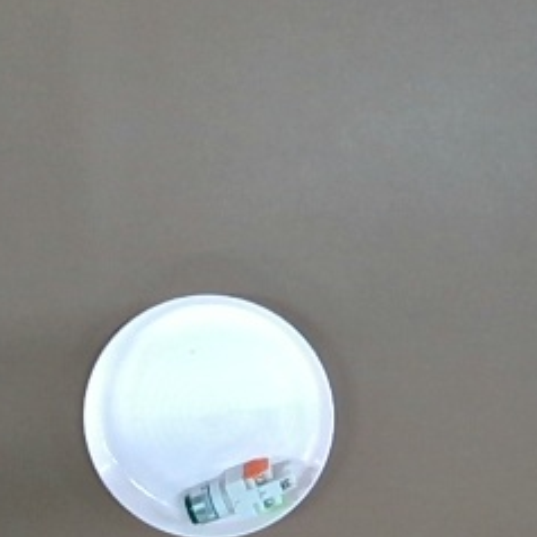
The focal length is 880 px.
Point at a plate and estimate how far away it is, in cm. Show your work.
Pixel: (206, 386)
Edge pixels: (84, 416), (332, 416)
Size in pixels = 332 - 84 = 248 px
True size ≈ 18.4 cm
Depth = focal length · true size / size in pixels = 880 · 18.4 / 248 = 65.3 cm
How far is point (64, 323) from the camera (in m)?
0.653
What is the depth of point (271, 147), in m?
0.636
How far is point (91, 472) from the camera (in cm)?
66.7
